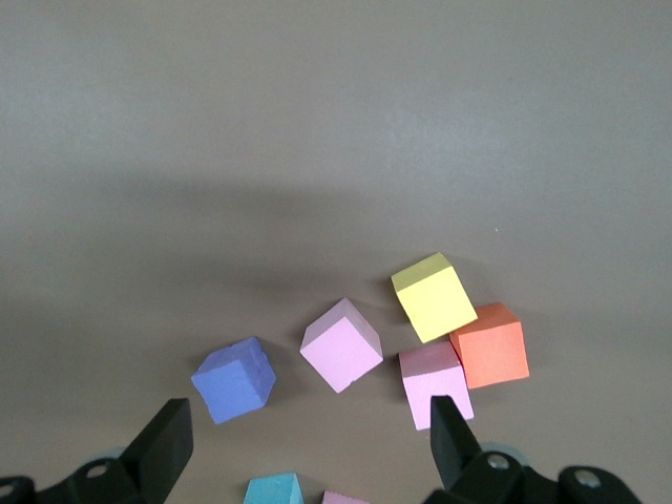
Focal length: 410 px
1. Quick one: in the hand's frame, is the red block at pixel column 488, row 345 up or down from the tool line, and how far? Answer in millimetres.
Down: 56 millimetres.
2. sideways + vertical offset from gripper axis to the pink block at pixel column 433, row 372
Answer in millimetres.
Right: 106 millimetres and down: 84 millimetres.
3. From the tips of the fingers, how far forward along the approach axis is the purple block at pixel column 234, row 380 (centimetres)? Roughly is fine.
24 centimetres.
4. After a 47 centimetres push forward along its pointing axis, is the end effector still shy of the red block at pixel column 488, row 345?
No.
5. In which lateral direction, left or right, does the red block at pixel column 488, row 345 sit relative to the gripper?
Right.
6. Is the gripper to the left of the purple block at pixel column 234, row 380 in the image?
No.
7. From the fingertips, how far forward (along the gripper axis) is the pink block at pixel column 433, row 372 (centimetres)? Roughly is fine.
23 centimetres.
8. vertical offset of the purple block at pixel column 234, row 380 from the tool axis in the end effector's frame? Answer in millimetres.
Down: 98 millimetres.
